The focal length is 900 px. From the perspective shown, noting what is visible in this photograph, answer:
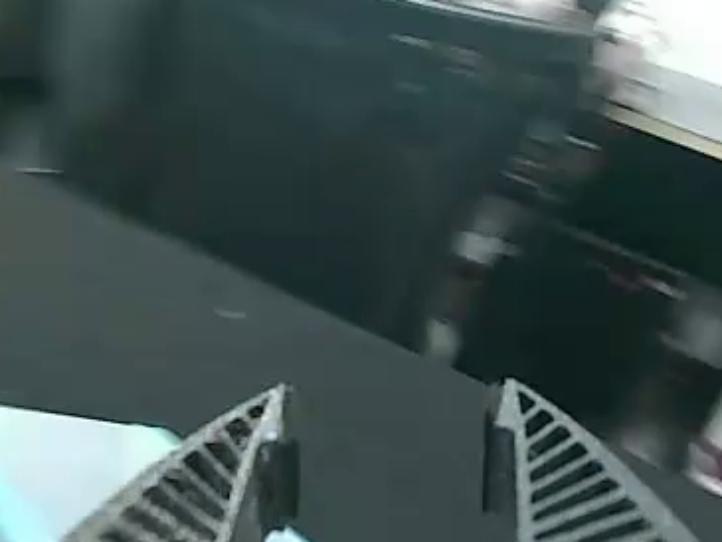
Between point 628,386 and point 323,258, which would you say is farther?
point 628,386

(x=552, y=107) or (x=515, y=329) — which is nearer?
(x=552, y=107)

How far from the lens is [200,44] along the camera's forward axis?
75.6cm

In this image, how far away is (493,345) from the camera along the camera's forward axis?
167.4 cm

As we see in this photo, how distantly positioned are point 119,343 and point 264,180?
1.089ft

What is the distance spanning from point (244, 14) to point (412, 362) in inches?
13.96

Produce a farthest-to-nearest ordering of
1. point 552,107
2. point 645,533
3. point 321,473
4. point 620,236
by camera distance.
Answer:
point 620,236 > point 552,107 > point 321,473 > point 645,533

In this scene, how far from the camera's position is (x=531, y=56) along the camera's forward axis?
2.424 feet

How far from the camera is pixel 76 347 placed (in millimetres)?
493

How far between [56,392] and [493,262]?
1.237 meters

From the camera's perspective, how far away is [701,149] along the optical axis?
5.004ft

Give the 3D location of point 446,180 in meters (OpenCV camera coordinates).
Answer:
(0.076, -0.081, 0.797)

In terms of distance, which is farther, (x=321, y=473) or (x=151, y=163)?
(x=151, y=163)

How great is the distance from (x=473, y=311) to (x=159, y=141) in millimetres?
956

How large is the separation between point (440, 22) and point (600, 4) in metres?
0.723

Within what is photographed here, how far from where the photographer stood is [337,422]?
1.582ft

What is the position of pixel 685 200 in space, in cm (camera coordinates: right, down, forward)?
(57.9, -12.5, 158.7)

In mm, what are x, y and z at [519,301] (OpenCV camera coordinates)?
(291, 56, 1637)

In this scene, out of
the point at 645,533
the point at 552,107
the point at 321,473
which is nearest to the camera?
the point at 645,533

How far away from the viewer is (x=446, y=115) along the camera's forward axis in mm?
766

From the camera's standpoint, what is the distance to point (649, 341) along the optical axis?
5.455ft

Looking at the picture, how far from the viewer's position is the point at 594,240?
5.262 feet

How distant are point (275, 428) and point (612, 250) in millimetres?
1553
